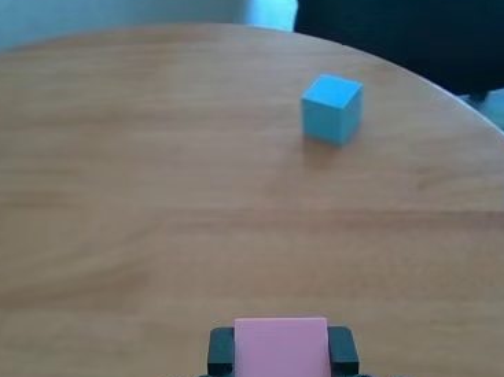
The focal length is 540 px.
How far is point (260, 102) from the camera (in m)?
0.398
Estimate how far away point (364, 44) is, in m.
1.051
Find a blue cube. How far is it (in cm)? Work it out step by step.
Position in the image: (331, 102)
Endpoints: (329, 141), (332, 75)
Size in pixels = √((332 − 329)² + (141 − 75)²) = 66 px
Actual size ≈ 4.3 cm
Distance from the camera = focal length × actual size / size in pixels = 540 × 4.3 / 66 = 35.2 cm
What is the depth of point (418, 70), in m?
1.043
